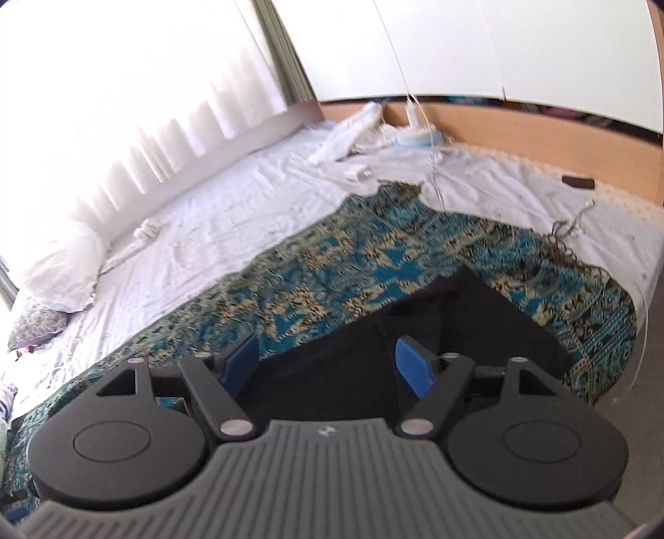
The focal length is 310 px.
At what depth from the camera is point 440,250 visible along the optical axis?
0.474 meters

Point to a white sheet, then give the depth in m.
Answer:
(207,216), 1.127 m

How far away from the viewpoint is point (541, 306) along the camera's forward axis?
12.63 inches

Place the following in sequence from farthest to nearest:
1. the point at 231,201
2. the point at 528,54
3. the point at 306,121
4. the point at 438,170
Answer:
the point at 306,121
the point at 231,201
the point at 438,170
the point at 528,54

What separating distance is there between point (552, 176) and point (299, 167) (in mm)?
837

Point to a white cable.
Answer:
(433, 163)

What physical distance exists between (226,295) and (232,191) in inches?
29.31

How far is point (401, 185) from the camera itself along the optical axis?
2.255ft

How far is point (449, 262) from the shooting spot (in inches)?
17.63

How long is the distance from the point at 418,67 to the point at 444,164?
33.5 centimetres

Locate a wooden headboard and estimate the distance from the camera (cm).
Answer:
[518,128], 58.2 cm

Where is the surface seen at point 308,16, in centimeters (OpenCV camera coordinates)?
(-9.0, -105.8, 102.3)

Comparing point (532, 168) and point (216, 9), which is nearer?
point (532, 168)

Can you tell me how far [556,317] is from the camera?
0.299m

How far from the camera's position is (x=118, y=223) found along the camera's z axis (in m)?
1.478

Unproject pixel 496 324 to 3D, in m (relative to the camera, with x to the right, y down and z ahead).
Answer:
(0.204, 0.075, 0.335)

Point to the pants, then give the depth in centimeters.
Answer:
(456, 327), 36.1 centimeters

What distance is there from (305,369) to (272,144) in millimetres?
1527

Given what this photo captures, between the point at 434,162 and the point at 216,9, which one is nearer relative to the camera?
the point at 434,162

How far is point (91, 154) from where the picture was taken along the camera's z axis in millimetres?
1266

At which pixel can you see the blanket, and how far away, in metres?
(332,270), 0.559 metres

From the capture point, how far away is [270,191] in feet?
3.391
